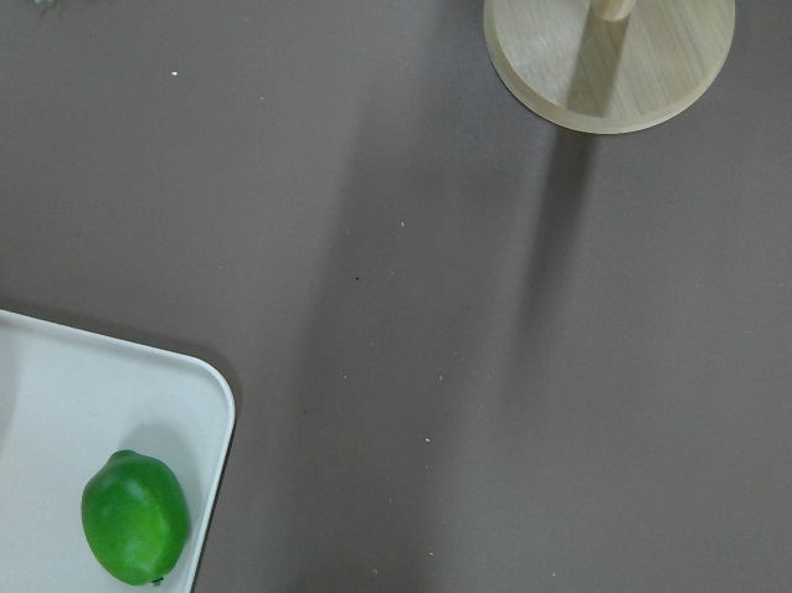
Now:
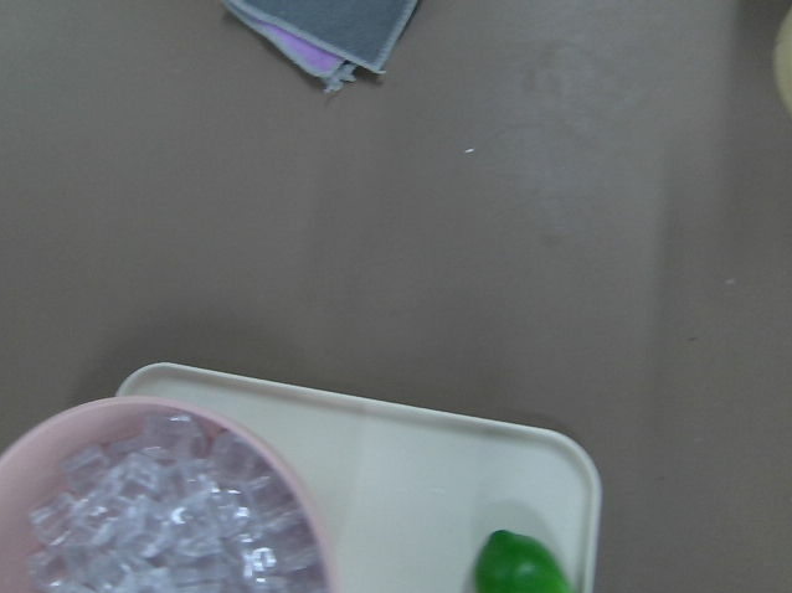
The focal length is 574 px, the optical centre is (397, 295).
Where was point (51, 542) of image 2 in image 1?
out of view
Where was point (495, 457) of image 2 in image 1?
[151, 381]
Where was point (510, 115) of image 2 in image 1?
[219, 40]
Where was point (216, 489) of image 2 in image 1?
out of view
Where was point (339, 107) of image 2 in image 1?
[55, 18]
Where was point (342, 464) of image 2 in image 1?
[5, 378]
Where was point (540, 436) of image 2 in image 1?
[193, 363]
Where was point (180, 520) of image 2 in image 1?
out of view
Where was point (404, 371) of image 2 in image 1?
[79, 291]
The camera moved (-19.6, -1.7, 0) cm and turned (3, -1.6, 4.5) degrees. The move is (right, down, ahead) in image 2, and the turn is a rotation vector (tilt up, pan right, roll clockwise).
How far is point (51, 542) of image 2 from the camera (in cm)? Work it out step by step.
In image 1: out of view, so can't triangulate
Depth ~ 31.9 cm
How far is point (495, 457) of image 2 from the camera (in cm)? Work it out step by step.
In image 1: (151, 381)
Lens distortion: small
With the camera's turn undone = (151, 381) rotated by (-3, 1.6, -4.5) degrees = (176, 429)
Shift in x = 176 - 495 = -319 px
Pixels from centre = 176 - 397 = -221 px
Depth = (focal length * move right - pixels from centre * move ahead) / shift = (574 * (-19.6) - (-221) * 0) / (-319) = (-11250.4 - 0) / (-319) = -11250.4 / (-319) = 35.3 cm
